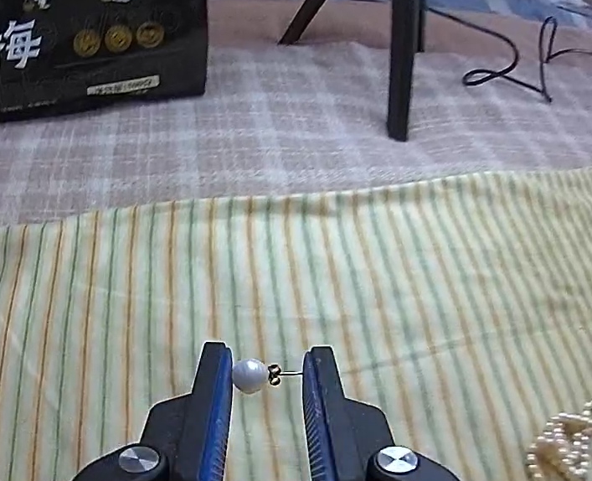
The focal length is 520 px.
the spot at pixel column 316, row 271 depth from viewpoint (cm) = 24.1
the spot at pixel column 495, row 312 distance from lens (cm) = 23.7
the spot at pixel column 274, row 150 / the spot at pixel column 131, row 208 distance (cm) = 9.2
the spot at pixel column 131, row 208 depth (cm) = 24.9
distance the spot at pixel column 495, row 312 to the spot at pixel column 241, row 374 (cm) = 16.1
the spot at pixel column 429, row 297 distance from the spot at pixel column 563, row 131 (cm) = 22.5
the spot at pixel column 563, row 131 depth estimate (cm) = 36.3
